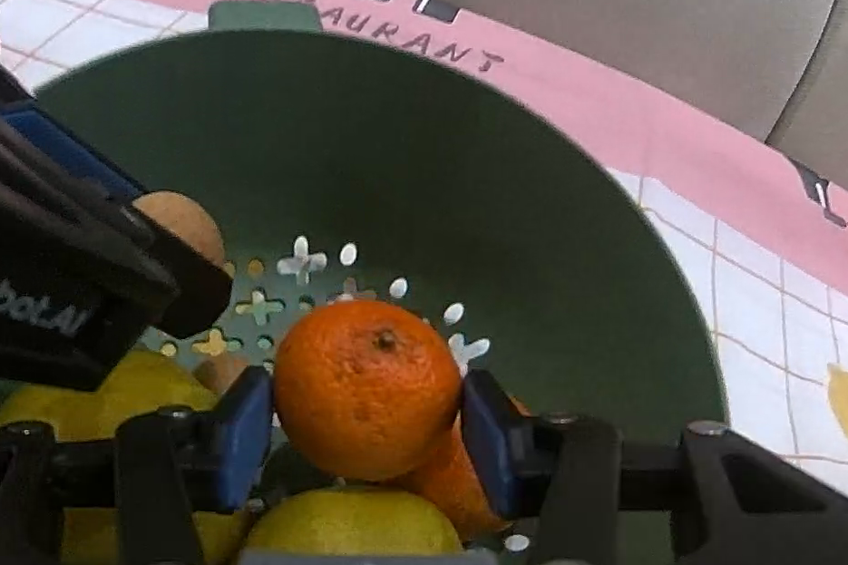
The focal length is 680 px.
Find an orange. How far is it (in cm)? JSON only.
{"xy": [366, 384], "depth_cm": 12.9}
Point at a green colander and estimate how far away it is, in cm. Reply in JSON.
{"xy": [351, 167], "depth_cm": 21.8}
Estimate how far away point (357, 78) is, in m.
0.198
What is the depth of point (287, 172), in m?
0.218
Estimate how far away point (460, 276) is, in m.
0.226
